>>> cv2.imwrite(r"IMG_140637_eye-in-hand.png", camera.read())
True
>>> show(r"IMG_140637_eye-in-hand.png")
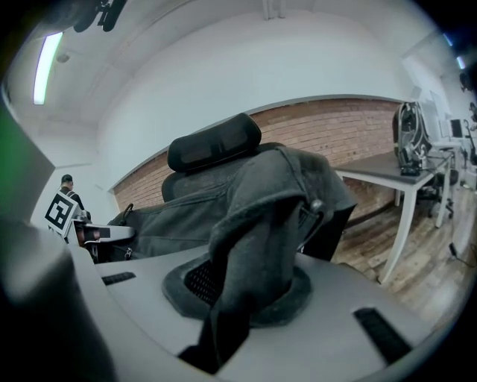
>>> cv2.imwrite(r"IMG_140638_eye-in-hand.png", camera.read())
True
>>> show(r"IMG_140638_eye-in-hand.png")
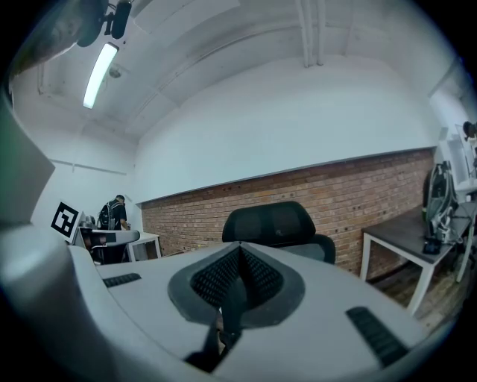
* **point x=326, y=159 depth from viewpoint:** 80 cm
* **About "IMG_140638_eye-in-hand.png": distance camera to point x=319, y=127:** 83 cm
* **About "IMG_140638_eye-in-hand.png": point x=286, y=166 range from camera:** 93 cm
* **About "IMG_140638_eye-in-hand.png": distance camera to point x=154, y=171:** 169 cm
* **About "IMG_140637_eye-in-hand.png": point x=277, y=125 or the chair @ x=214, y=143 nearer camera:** The chair @ x=214, y=143
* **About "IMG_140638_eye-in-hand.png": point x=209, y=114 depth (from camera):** 131 cm
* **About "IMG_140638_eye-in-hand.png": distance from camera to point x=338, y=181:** 85 cm
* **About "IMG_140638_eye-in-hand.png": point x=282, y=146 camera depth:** 95 cm
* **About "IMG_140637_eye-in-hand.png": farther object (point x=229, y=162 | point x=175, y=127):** Point x=175, y=127
